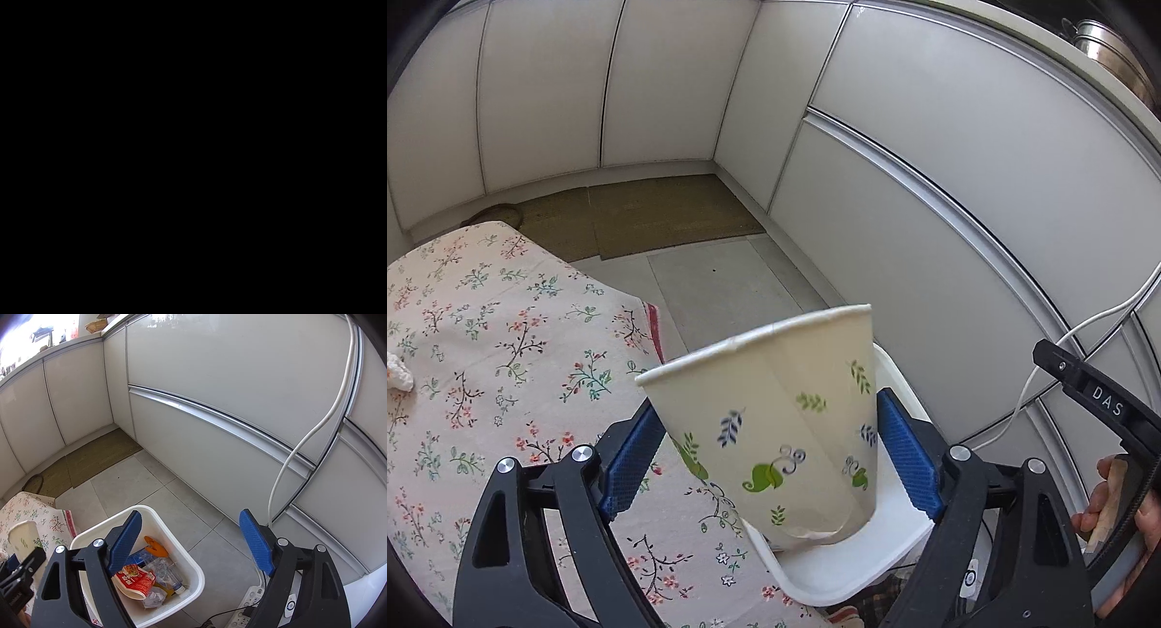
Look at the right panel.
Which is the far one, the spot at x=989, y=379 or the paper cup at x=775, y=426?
the spot at x=989, y=379
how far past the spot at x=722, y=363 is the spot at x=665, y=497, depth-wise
9.1 cm
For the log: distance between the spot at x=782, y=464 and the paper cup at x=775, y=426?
1.3 cm
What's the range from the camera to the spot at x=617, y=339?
24.0 cm
